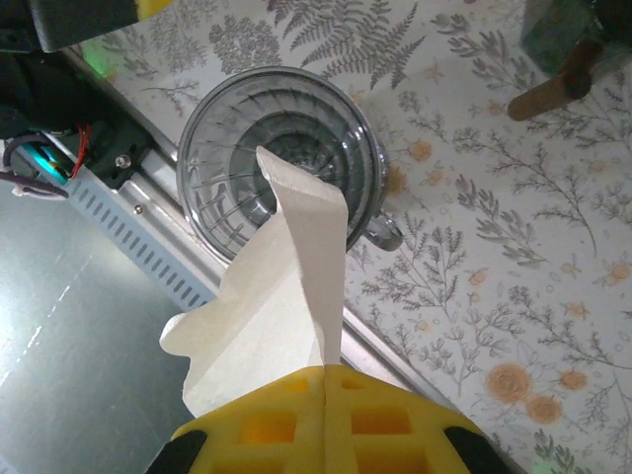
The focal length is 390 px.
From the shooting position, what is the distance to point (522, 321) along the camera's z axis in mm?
350

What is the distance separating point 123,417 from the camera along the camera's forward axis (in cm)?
44.7

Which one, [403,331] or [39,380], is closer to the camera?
[403,331]

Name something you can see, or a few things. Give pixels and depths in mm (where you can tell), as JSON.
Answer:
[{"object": "coffee filter", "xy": [287, 286]}, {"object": "dripper", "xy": [212, 148], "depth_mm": 210}]

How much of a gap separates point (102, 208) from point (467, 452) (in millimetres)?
440

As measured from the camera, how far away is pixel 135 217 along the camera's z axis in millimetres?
404

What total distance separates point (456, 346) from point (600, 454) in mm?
166

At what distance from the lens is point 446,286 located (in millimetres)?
358

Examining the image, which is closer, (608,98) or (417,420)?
(417,420)

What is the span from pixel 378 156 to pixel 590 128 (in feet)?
0.787

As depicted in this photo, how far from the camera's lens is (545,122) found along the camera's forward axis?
32.1cm

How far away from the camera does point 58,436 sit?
46.9cm

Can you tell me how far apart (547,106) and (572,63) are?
28 mm

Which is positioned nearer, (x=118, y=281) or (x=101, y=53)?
(x=101, y=53)

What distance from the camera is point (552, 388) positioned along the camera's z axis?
35.5cm

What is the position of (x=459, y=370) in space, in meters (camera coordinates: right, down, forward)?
(0.135, 0.129, 0.369)

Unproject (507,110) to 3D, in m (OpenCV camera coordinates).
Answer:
(0.160, -0.107, 0.324)

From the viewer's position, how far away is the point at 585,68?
234 mm
